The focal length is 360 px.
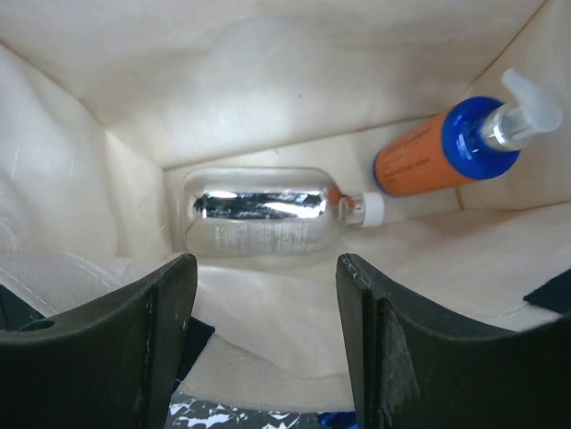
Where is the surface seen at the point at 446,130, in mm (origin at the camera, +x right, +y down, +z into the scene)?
(107, -56, 240)

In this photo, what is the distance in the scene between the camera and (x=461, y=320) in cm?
7.7

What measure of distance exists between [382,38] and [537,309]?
0.20 m

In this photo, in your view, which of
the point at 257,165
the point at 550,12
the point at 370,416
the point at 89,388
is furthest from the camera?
the point at 257,165

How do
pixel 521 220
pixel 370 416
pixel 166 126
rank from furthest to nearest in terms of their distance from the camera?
pixel 166 126 → pixel 521 220 → pixel 370 416

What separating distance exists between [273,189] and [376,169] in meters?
0.12

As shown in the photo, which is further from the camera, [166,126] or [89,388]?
[166,126]

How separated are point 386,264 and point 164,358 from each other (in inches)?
8.49

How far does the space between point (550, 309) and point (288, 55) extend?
0.22 m

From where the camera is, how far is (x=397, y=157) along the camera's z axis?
0.31 m

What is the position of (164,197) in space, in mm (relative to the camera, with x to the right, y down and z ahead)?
(-109, -15, 325)

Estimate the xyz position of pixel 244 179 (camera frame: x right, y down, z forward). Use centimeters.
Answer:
(-3.3, -2.9, 29.5)

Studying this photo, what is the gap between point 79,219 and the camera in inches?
8.38

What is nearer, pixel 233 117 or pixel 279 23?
pixel 279 23

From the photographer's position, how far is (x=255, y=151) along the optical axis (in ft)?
1.14

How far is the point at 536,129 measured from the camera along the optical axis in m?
0.20

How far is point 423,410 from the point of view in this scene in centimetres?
6.9

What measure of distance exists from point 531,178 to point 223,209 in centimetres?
24.4

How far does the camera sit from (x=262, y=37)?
23.7cm

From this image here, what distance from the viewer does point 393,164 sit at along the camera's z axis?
31.7cm

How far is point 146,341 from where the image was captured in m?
0.09

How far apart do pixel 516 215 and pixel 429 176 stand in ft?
0.25

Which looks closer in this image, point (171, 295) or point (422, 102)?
point (171, 295)
